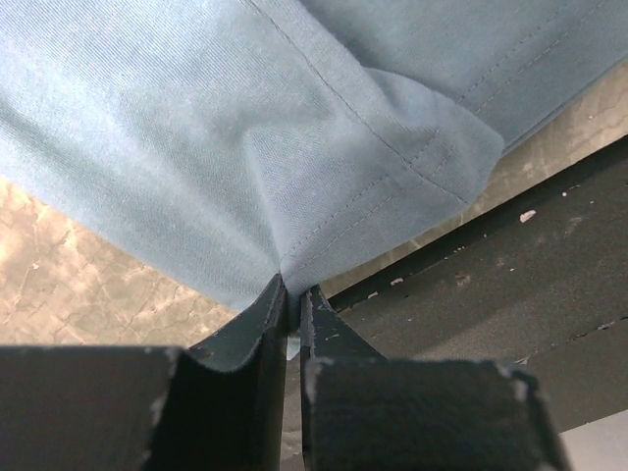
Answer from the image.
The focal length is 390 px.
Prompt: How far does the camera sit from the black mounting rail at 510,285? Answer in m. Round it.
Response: 0.15 m

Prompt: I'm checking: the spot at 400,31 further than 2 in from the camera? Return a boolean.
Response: true

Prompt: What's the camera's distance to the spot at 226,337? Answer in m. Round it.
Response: 0.09 m

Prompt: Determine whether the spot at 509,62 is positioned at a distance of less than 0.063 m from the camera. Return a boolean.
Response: false

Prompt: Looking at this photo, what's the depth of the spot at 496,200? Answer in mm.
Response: 134 mm

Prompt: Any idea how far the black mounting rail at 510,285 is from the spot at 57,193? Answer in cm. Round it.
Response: 17 cm

